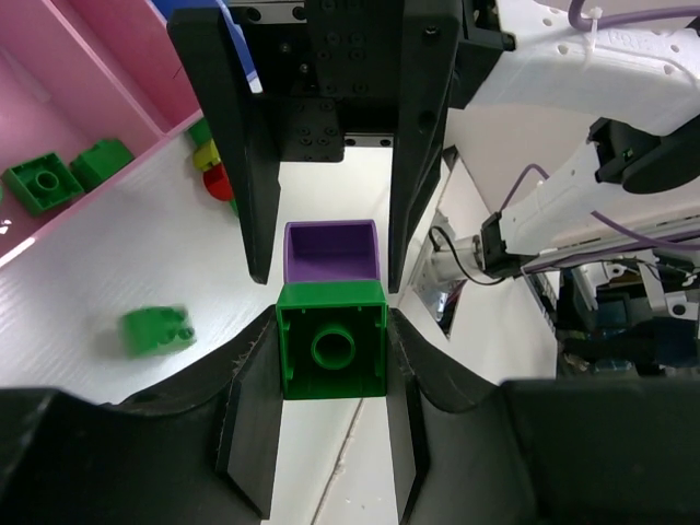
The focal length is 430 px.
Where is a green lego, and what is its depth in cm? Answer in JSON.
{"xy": [98, 163], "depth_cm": 30.1}
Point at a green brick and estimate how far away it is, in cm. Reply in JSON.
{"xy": [331, 323], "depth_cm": 12.5}
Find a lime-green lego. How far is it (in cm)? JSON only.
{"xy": [154, 330], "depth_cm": 30.8}
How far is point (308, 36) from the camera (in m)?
0.191
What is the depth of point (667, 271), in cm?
92.5
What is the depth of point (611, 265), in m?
1.431
